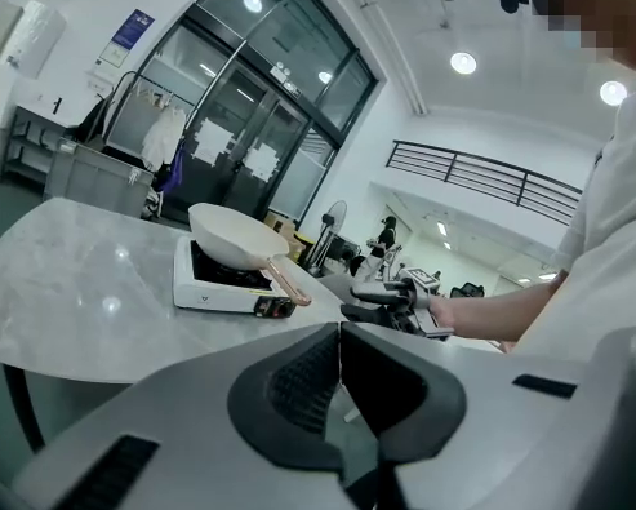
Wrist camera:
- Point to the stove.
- (217,289)
